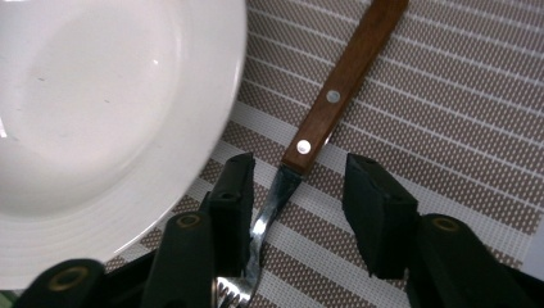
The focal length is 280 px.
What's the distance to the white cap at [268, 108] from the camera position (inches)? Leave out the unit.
not in frame
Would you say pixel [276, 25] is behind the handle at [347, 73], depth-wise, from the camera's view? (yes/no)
yes
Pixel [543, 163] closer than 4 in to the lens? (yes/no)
no
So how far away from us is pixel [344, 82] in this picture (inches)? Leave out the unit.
5
